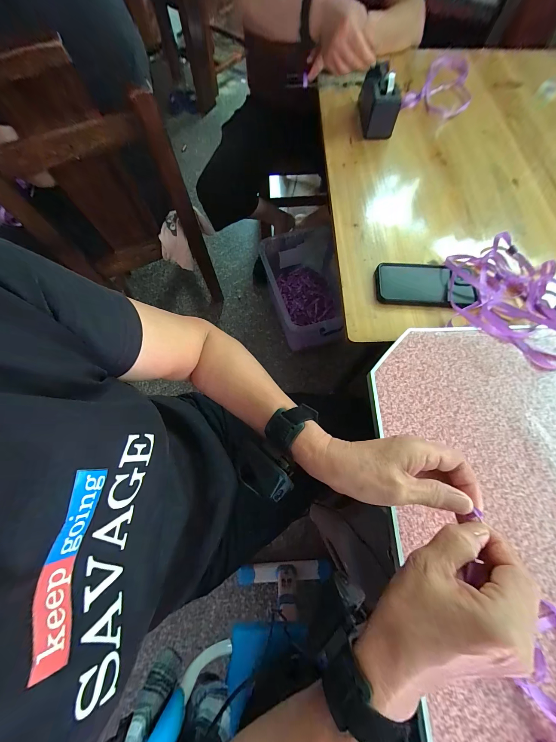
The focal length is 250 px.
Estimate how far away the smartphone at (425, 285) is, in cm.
43.2
